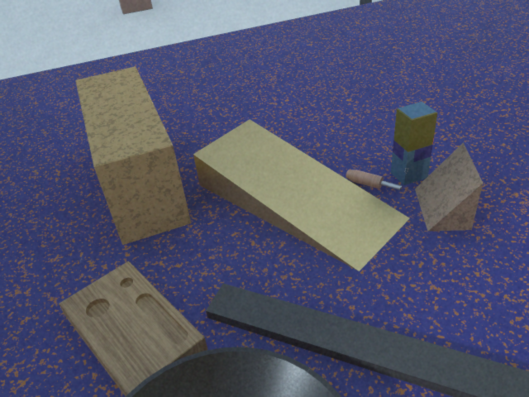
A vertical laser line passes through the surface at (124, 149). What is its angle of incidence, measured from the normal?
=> 0°
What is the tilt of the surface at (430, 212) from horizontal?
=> 54°
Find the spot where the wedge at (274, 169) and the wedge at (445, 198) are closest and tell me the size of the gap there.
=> 0.4 in
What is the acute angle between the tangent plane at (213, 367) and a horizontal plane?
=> 40°
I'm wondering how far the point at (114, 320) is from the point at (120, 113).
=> 6.8 in
